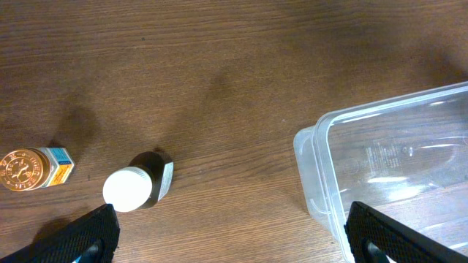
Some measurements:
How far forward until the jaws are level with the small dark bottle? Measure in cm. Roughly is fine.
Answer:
6 centimetres
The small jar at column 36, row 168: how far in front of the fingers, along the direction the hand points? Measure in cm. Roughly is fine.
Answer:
11 centimetres
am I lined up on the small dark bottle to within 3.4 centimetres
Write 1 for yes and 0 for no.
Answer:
0
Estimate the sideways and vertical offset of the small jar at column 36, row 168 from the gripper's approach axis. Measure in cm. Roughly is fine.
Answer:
left: 18 centimetres, down: 5 centimetres
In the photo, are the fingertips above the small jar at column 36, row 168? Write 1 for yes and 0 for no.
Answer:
0
